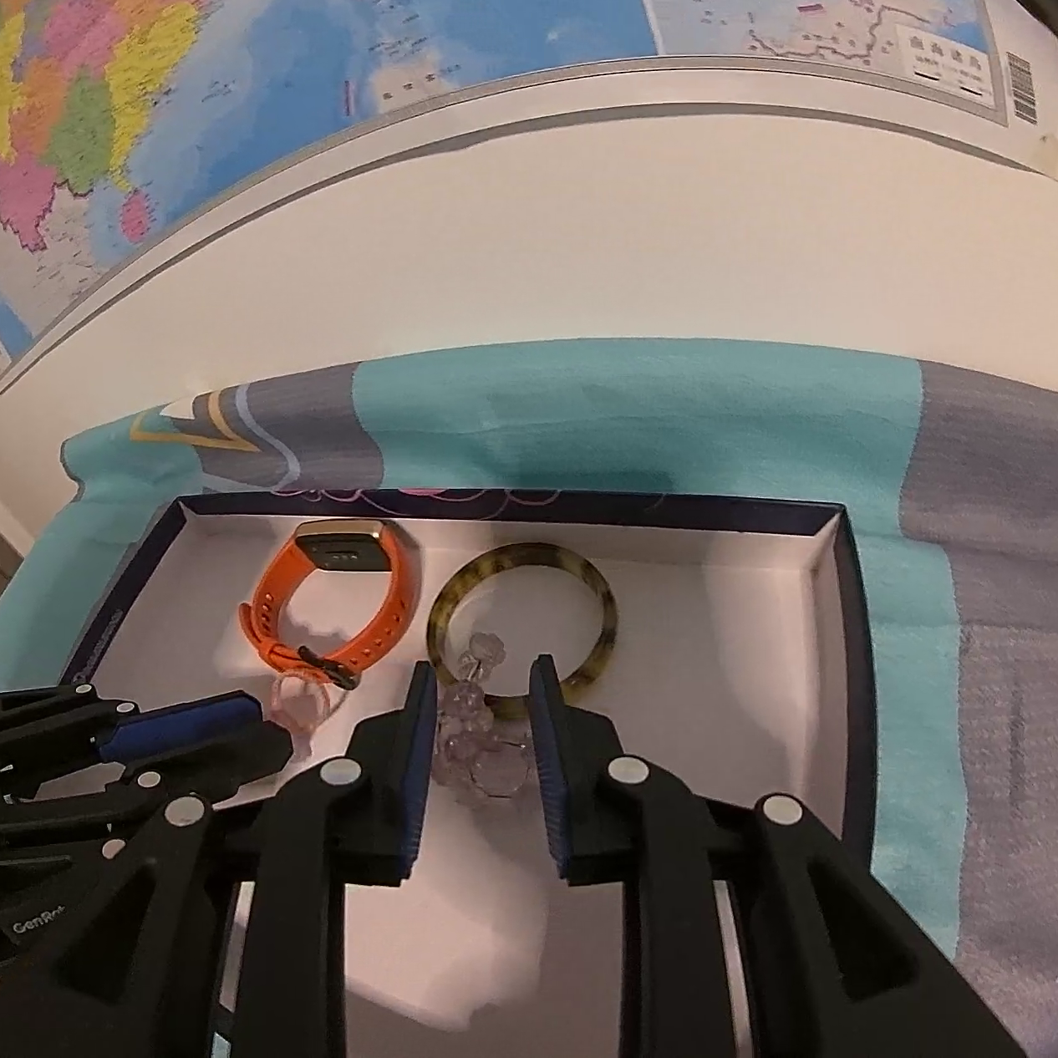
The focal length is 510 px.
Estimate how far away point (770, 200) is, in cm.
12.5
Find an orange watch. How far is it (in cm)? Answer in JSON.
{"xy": [331, 542], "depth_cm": 19.0}
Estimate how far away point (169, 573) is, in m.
0.235
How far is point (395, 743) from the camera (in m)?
0.088
